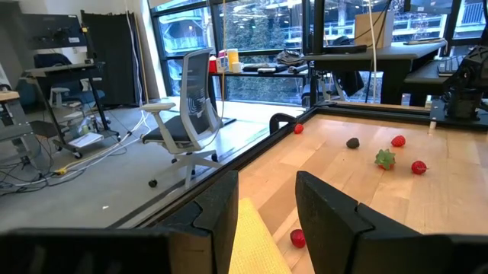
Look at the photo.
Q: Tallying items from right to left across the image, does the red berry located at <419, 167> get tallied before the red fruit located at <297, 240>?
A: yes
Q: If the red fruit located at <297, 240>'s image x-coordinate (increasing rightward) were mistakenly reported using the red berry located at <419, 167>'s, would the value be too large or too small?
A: too large
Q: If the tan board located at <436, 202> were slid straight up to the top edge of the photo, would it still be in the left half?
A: no
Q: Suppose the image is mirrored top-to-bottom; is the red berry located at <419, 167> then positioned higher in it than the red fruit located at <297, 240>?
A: no
